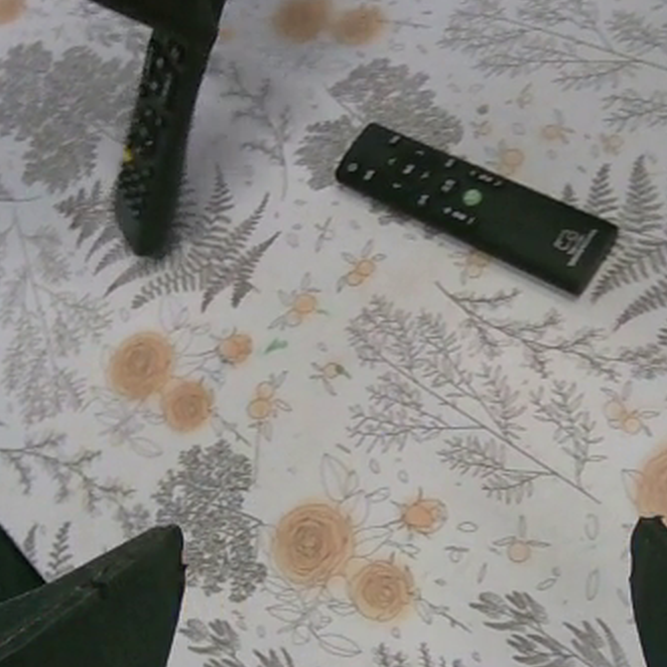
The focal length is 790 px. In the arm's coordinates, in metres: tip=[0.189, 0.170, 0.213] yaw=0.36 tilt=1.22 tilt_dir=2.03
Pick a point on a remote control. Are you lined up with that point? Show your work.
Remote control: pixel (555, 240)
Going straight down, the gripper lands at: (545, 637)
Gap right in the image ≈ 0.018 m
Gap up in the image ≈ 0.180 m
Image right, in the arm's axes = (cos(yaw), sin(yaw)) = (cos(0.36), sin(0.36)) = (0.936, 0.352)
Image up, in the arm's axes = (-sin(yaw), cos(yaw)) = (-0.352, 0.936)
Move = gap right * image right + gap up * image up = 0.018 * (0.936, 0.352) + 0.180 * (-0.352, 0.936) = (-0.047, 0.175) m
Goal = tip + move = (0.189, 0.170) + (-0.047, 0.175) = (0.142, 0.345) m
Length of the move = sqrt((-0.047)^2 + 0.175^2) = 0.181 m
Lined up (within 0.02 m)? 0.181 >= 0.02, so no
